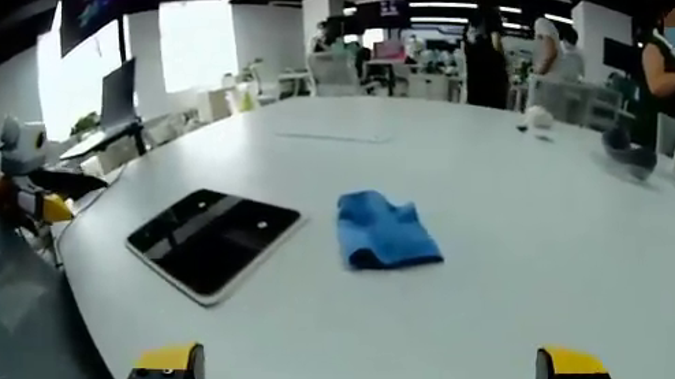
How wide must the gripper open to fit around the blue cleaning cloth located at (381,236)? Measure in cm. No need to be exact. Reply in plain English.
For the blue cleaning cloth located at (381,236), the width is 8 centimetres.
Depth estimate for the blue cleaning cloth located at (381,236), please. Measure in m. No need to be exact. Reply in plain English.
The range from the camera to the blue cleaning cloth located at (381,236) is 0.27 metres.
